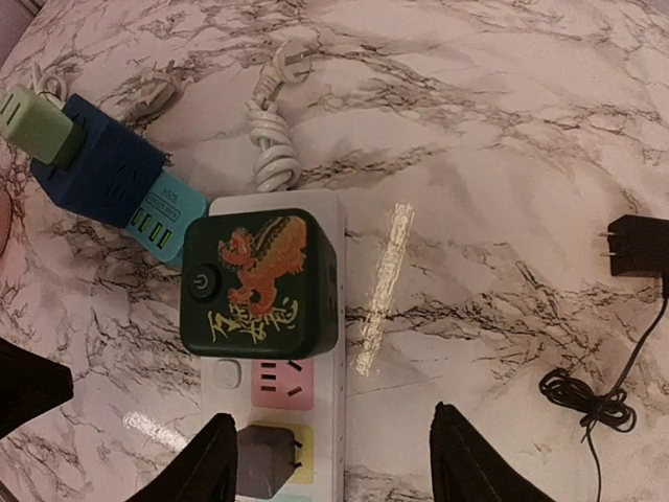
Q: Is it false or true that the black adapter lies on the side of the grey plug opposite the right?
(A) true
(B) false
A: B
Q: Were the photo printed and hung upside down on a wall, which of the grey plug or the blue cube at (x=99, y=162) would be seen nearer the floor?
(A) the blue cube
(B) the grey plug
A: A
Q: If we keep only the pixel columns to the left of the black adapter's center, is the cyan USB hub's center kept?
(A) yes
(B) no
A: A
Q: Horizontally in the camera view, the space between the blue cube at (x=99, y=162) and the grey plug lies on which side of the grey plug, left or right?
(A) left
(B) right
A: A
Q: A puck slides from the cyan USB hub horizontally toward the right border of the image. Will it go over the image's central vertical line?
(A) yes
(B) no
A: A
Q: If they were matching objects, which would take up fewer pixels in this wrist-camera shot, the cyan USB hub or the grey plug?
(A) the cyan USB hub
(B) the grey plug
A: A
